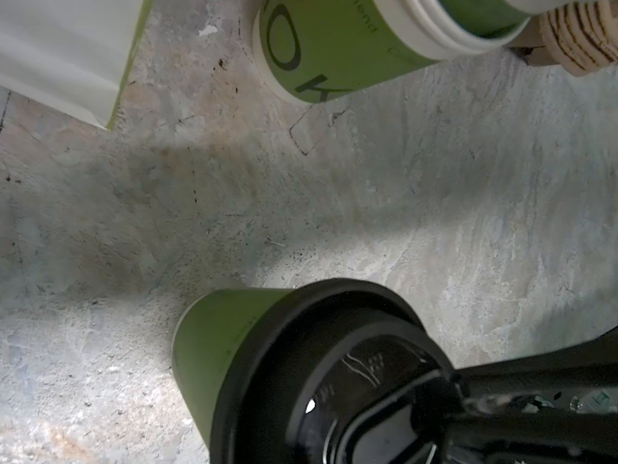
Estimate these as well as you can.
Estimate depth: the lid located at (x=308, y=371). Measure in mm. ~95 millimeters.
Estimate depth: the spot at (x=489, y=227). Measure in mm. ~363 millimeters.
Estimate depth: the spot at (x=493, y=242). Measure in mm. ~367 millimeters.
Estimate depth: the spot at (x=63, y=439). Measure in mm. ~160 millimeters.
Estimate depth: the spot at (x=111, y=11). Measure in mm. ~89 millimeters.
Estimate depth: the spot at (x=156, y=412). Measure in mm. ~187 millimeters.
